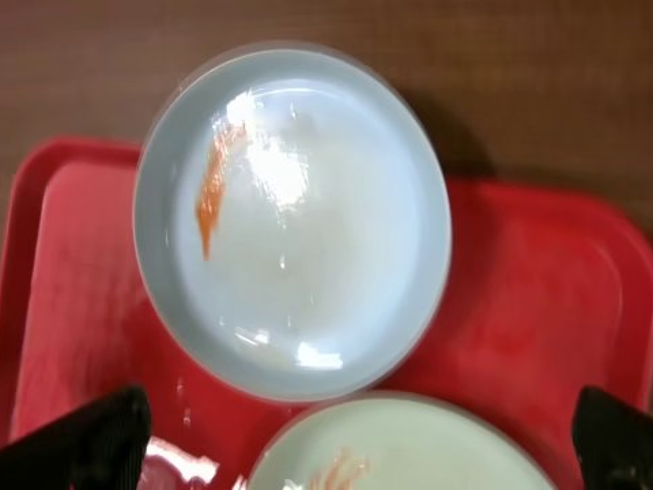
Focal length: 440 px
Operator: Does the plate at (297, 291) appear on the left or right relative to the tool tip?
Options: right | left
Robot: left
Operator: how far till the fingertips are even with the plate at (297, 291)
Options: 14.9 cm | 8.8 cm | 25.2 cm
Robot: 14.9 cm
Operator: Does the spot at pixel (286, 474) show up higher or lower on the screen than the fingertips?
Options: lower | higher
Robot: lower
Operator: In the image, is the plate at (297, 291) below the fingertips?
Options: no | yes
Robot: no
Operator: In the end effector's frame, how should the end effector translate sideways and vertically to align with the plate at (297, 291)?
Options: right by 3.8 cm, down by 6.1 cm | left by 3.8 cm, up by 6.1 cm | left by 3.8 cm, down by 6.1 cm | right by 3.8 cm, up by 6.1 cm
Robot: left by 3.8 cm, down by 6.1 cm
